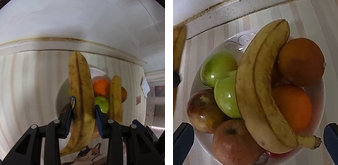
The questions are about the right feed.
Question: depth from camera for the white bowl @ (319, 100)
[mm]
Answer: 192 millimetres

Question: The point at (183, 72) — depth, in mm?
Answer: 335 millimetres

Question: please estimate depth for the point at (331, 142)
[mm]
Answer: 94 millimetres

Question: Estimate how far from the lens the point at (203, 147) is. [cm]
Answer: 22.9 centimetres

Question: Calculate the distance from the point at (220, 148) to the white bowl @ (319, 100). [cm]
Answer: 13.0 centimetres

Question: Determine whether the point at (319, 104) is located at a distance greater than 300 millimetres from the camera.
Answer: no

